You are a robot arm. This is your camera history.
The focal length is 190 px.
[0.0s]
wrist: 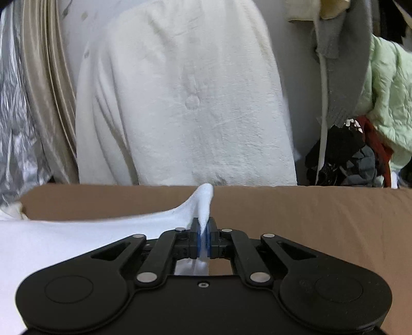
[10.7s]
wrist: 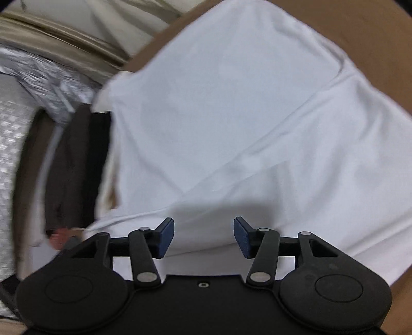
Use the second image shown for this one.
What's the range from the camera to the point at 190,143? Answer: 252 mm from the camera.
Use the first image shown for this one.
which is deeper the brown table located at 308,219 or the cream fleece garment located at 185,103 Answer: Looks like the cream fleece garment.
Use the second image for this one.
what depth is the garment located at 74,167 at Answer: The depth is 380 mm.
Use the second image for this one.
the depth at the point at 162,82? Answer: It's roughly 355 mm from the lens.
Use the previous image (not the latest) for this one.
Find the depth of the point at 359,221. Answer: Its depth is about 246 mm.
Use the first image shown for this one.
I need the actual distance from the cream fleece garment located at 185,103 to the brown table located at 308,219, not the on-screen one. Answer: roughly 382 mm
